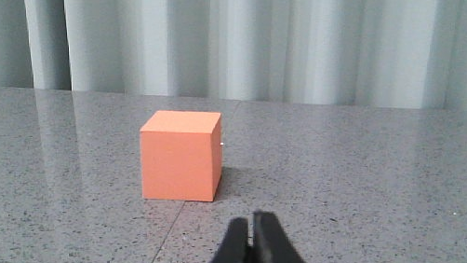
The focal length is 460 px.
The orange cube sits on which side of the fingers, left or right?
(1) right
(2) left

(2)

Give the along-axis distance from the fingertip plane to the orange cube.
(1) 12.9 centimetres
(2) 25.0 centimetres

(2)

